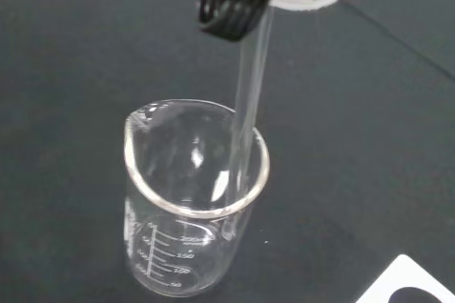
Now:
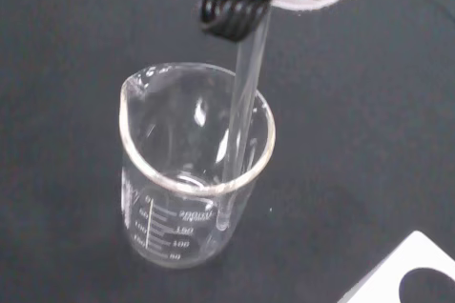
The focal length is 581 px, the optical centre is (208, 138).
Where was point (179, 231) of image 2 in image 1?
[180, 257]
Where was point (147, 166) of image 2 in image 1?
[151, 192]
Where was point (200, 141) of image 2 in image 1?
[198, 176]
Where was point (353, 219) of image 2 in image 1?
[344, 250]
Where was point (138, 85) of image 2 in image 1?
[142, 119]
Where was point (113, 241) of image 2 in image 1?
[115, 271]
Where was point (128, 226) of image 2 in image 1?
[130, 256]
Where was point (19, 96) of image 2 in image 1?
[27, 135]
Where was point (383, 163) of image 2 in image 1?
[372, 197]
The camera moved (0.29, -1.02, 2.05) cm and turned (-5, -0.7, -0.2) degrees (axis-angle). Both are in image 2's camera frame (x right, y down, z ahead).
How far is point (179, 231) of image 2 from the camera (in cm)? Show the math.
In image 1: (180, 257)
Lens distortion: small
Corrected for the turn = (180, 257) rotated by (5, 0.7, 0.2) degrees = (187, 205)
Parallax in y = 205 - 231 = -26 px
Pixels from centre = 205 - 138 = 67 px
Depth = (focal length · move down - pixels from centre · move ahead) / parallax = (581 · (-1.02) - 67 · 2.05) / (-26) = (-592.62 - 137.35) / (-26) = -729.97 / (-26) = 28.1 cm
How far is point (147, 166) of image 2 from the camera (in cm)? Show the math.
In image 1: (151, 192)
Lens distortion: small
Corrected for the turn = (151, 192) rotated by (5, 0.7, 0.2) degrees = (158, 141)
Parallax in y = 141 - 166 = -25 px
Pixels from centre = 141 - 138 = 3 px
Depth = (focal length · move down - pixels from centre · move ahead) / parallax = (581 · (-1.02) - 3 · 2.05) / (-25) = (-592.62 - 6.15) / (-25) = -598.77 / (-25) = 24.0 cm
